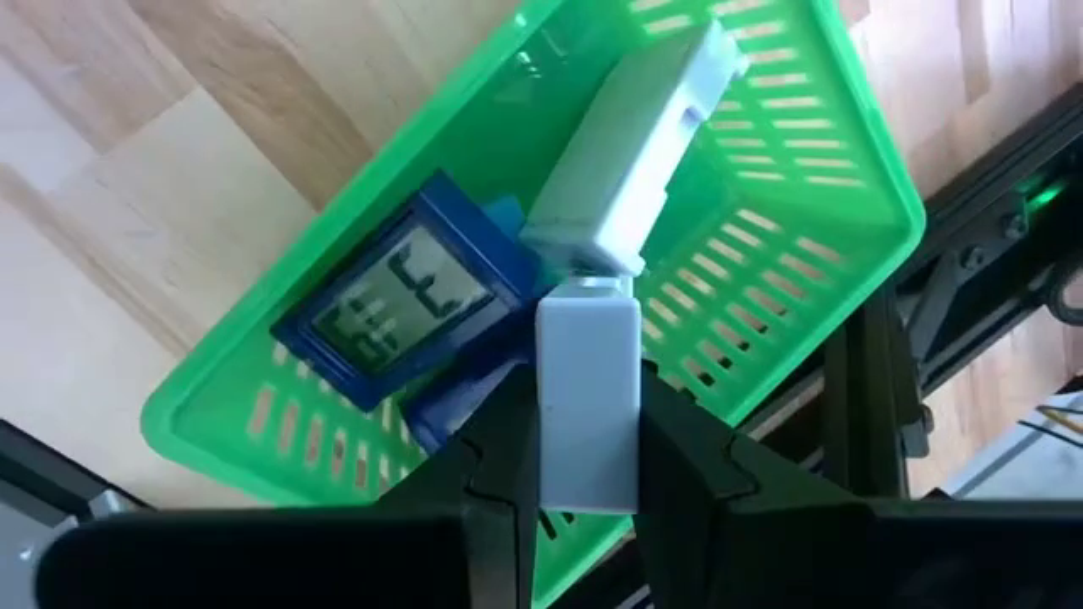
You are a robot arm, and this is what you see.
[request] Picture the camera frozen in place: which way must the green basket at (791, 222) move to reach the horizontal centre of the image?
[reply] Left
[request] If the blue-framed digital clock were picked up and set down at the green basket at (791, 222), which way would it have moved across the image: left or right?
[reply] Right
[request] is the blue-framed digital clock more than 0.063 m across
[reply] No
